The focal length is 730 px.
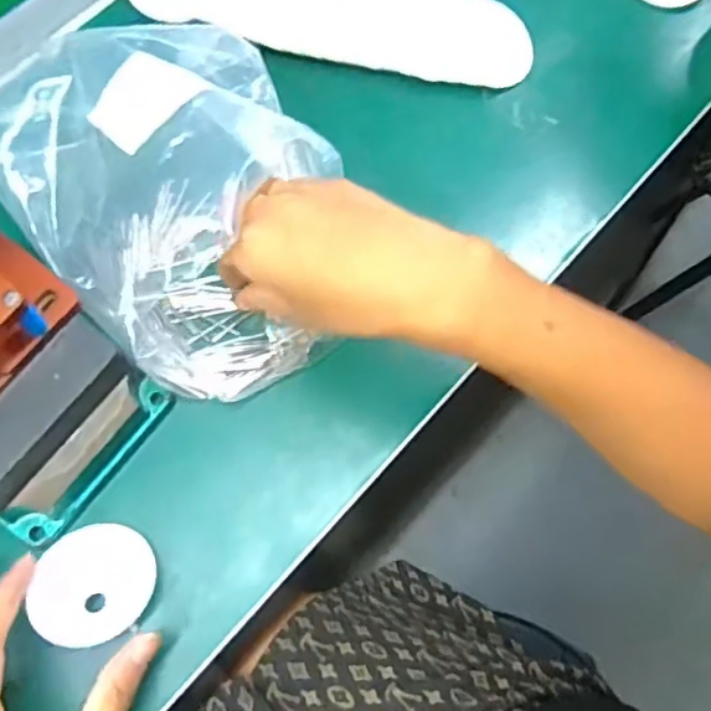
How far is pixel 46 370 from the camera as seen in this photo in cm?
34.4

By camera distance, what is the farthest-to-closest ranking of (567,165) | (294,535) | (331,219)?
1. (567,165)
2. (294,535)
3. (331,219)

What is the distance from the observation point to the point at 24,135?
1.277 ft

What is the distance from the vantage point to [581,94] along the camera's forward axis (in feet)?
1.621

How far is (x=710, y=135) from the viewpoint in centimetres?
77.5

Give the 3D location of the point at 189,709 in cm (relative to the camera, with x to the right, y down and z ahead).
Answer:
(-10.8, 23.1, 46.0)

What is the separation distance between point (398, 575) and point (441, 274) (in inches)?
16.18

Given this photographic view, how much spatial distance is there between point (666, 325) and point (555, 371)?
1.061m

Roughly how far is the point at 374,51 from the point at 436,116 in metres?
0.058

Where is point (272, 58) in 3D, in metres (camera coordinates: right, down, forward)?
(-0.055, -0.194, 0.483)

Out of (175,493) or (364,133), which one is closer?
(175,493)

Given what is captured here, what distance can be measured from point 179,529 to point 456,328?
0.186 m

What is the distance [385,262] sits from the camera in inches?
12.89

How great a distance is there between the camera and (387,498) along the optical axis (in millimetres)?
1151

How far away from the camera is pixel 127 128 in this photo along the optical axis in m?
0.364

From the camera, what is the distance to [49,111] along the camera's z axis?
15.10 inches

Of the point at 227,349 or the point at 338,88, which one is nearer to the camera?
the point at 227,349

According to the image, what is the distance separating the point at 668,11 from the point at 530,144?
5.97 inches

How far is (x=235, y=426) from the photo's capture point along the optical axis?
0.408m

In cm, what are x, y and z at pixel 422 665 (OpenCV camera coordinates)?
(4.8, 22.2, 51.3)

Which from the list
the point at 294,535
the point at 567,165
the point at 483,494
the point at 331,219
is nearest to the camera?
the point at 331,219

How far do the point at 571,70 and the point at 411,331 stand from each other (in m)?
0.275

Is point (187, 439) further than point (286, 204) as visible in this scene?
Yes
